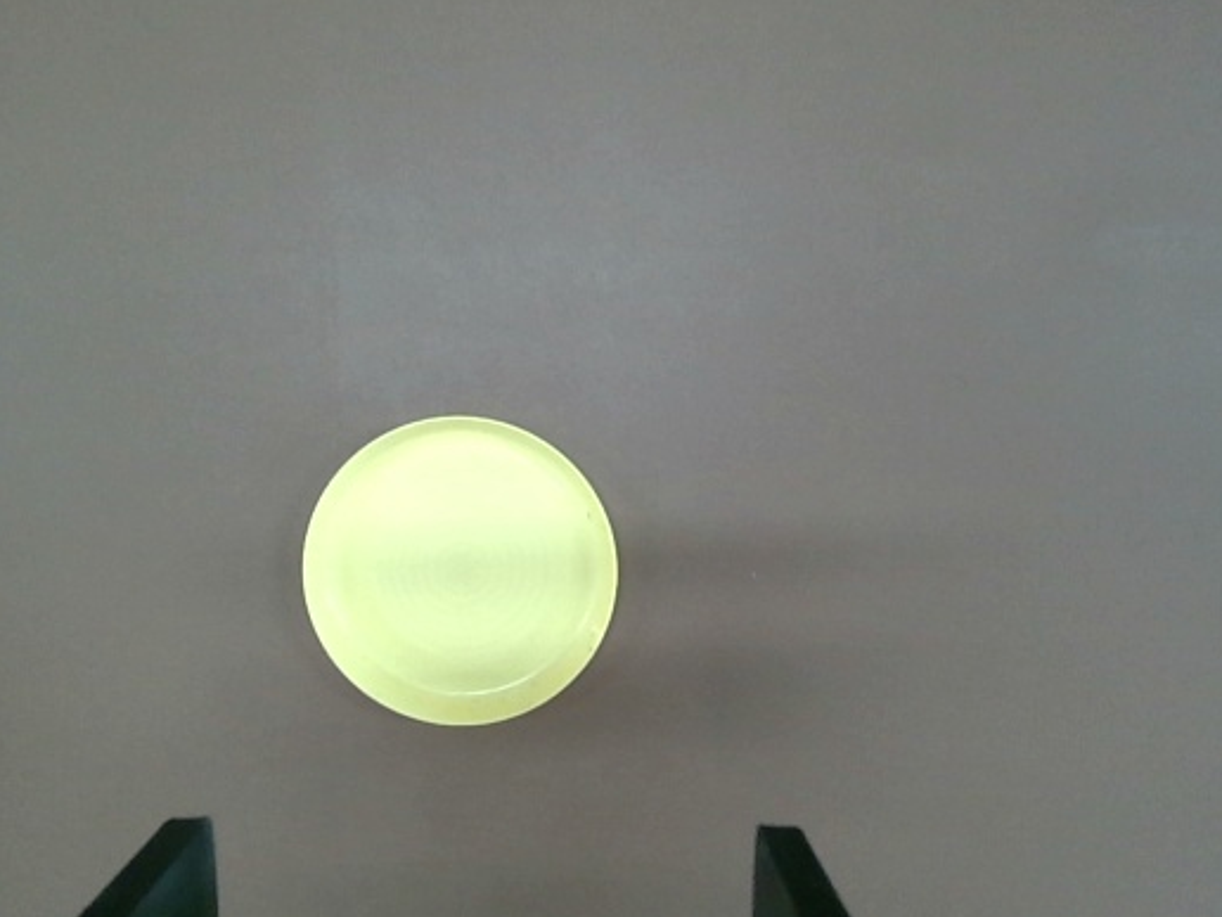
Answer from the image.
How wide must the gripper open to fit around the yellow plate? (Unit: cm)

about 18.6 cm

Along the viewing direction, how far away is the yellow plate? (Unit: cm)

about 55.4 cm

